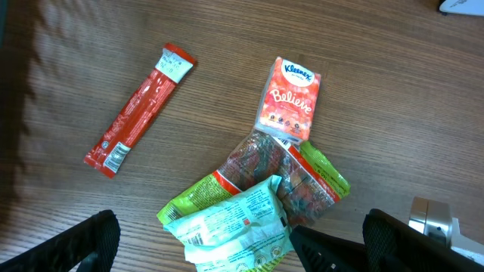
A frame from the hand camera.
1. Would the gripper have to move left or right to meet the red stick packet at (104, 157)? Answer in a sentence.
Measured against the claw, the red stick packet at (104, 157) lies left.
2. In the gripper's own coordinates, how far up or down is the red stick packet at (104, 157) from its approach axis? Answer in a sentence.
In the tool frame, the vertical correction needed to align with the red stick packet at (104, 157) is 58 mm down.
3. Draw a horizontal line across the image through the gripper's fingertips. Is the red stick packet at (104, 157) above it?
Yes.
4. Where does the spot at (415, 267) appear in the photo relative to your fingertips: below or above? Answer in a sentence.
The spot at (415, 267) appears below the fingertips in the photo.
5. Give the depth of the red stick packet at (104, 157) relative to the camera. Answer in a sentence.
Looking through the camera, the red stick packet at (104, 157) is about 251 mm away.
